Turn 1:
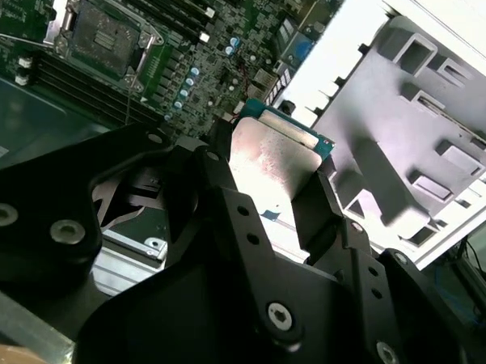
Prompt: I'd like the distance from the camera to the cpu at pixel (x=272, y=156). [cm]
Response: Around 15 cm

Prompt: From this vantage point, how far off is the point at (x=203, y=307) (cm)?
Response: Around 7 cm

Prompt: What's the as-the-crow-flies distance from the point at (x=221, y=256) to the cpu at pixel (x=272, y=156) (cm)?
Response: Around 8 cm

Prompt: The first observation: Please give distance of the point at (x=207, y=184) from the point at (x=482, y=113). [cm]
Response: Around 39 cm

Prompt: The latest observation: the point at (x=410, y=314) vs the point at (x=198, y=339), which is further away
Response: The point at (x=410, y=314)

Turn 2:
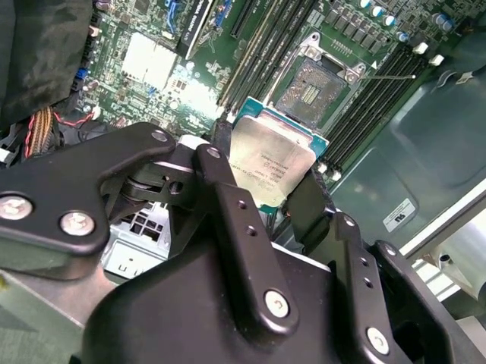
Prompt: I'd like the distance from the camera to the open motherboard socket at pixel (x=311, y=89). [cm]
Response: Around 31 cm

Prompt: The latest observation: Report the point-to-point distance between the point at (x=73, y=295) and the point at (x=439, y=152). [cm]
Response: Around 27 cm

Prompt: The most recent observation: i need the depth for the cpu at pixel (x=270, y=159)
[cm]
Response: Around 15 cm

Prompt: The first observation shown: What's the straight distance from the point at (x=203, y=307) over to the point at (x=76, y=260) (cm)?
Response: Around 3 cm

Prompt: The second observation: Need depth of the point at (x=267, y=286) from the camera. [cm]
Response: Around 7 cm

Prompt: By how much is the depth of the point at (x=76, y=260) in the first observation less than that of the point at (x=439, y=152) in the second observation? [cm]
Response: 18 cm

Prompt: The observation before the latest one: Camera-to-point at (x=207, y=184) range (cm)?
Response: Around 10 cm

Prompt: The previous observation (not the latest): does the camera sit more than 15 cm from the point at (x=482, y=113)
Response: Yep

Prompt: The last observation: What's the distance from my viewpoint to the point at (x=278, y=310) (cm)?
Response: Around 6 cm

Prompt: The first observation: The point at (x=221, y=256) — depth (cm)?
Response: Around 8 cm

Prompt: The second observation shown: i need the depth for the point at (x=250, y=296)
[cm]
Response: Around 6 cm

